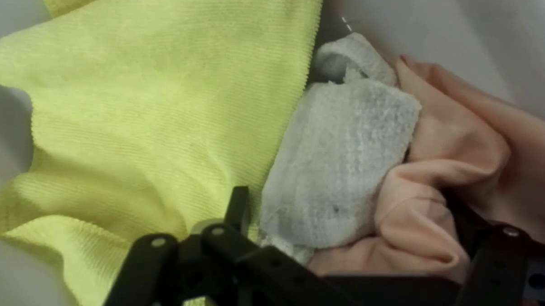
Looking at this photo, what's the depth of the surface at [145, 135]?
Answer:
7.3 in
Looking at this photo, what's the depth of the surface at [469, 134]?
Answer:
5.0 in
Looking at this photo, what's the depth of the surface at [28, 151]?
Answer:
8.2 in
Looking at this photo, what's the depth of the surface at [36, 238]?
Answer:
6.9 in
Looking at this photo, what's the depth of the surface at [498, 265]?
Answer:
3.5 in
